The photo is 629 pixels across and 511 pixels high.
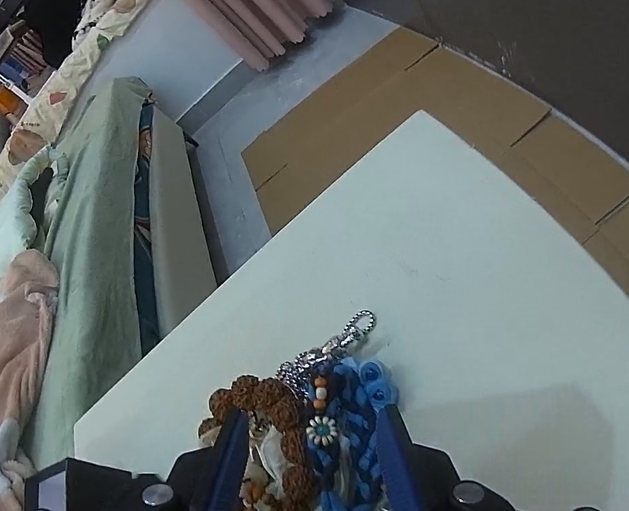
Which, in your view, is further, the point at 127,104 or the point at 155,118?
the point at 155,118

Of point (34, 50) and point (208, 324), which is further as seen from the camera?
point (34, 50)

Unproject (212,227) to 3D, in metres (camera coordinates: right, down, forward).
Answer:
(-0.306, -0.086, 1.237)

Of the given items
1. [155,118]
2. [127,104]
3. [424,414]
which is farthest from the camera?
[155,118]

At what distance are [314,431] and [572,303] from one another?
0.428ft

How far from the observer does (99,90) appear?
4.598 ft

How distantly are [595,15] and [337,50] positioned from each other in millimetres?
1059

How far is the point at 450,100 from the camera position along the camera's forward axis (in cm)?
91.7

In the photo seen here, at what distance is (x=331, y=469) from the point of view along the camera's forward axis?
0.171m

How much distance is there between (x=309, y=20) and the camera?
157.5cm

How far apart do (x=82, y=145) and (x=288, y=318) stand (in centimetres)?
103.2

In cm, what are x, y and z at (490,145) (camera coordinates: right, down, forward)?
(35.9, -23.4, 79.3)

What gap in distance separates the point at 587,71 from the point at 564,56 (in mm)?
57

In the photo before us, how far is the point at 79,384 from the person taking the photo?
1.432 ft

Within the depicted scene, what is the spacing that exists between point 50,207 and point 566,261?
0.992 metres

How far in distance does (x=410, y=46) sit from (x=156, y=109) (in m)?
0.944

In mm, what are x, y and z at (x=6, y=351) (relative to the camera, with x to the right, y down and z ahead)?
(-483, 134, 512)

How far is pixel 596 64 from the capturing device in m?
0.502

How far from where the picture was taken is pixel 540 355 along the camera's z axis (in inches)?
6.27

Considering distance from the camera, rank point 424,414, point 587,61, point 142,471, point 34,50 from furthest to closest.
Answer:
point 34,50, point 587,61, point 142,471, point 424,414

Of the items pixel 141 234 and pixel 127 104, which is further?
pixel 127 104

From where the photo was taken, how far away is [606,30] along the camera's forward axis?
421 millimetres

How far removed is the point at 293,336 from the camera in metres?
0.250
